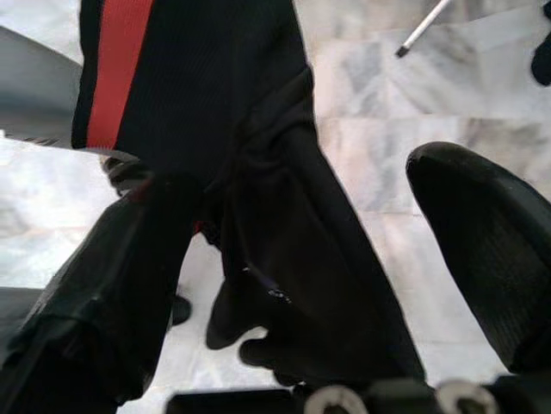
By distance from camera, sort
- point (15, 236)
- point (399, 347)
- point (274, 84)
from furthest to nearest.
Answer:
point (15, 236), point (274, 84), point (399, 347)

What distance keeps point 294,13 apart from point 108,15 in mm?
53

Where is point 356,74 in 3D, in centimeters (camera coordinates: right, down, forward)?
(23.9, -37.8, 102.5)

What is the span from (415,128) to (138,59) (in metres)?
1.00

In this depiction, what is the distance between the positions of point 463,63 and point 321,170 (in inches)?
46.56

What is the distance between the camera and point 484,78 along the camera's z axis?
1039 millimetres

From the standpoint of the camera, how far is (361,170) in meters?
0.95

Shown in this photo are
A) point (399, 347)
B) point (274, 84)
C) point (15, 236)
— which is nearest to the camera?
point (399, 347)

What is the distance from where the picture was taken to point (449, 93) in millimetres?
1021

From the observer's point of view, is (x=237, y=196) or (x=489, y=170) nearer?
(x=489, y=170)

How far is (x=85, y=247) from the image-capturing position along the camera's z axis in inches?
2.49

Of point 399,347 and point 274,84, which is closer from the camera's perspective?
point 399,347

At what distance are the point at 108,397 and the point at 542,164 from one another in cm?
122.3

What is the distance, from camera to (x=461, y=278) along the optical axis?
0.08 metres

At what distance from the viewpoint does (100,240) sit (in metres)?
0.06

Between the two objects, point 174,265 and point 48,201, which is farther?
point 48,201

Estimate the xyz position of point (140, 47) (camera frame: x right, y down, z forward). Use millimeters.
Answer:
(-40, -46, 103)

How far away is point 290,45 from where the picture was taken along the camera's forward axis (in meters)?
0.09

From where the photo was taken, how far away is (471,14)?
109.6cm

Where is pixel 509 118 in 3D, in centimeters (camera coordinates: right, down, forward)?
(68.2, -24.7, 101.2)

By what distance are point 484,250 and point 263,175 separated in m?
0.06

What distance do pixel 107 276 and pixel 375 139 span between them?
0.99m

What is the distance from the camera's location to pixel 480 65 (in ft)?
3.44
